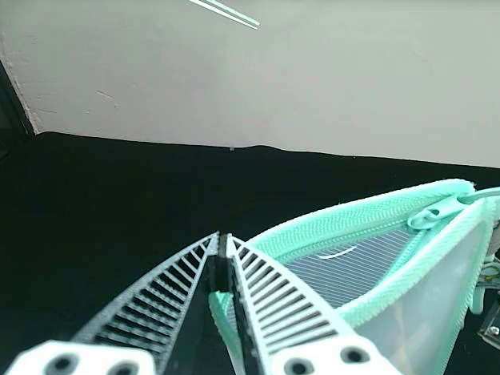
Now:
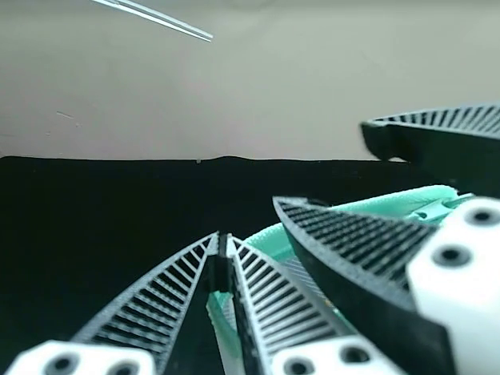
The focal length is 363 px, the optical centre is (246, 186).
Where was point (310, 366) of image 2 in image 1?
on the gripper
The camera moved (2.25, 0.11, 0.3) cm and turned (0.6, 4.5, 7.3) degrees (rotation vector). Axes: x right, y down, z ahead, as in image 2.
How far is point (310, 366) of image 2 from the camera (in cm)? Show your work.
Same point in image 1: it moves with the camera, so can't triangulate
Depth ≈ 7.3 cm
